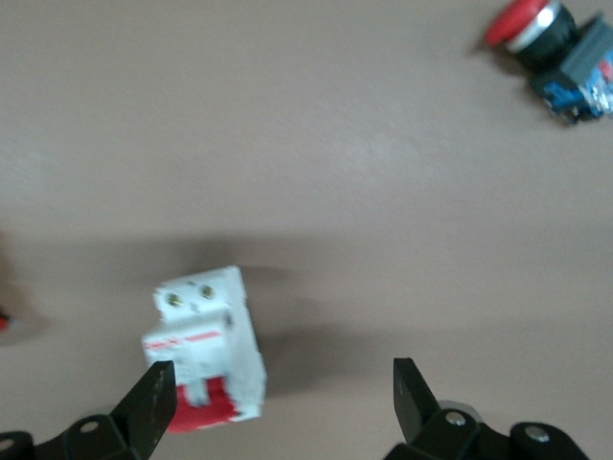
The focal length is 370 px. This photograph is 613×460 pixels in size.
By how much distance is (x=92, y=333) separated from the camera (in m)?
0.228

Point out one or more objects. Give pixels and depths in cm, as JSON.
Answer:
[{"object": "red push button", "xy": [546, 38], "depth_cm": 19.1}]

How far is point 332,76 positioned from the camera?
0.217 m

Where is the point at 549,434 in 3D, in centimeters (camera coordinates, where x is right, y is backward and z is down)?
(6.1, -9.3, 5.2)

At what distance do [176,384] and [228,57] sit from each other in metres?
0.178

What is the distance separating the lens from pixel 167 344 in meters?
0.163

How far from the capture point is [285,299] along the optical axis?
22.8cm

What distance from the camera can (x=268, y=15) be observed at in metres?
0.214

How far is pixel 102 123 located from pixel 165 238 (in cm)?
7.7

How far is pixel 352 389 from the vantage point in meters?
0.234

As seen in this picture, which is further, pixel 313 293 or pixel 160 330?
pixel 313 293

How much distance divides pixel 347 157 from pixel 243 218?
0.072 meters

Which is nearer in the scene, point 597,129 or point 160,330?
point 160,330

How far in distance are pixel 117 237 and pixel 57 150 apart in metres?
0.061

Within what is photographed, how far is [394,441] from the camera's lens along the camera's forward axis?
0.237 metres

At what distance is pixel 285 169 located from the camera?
0.221 m

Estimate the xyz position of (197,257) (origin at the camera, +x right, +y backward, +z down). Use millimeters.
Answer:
(-67, -225, 16)
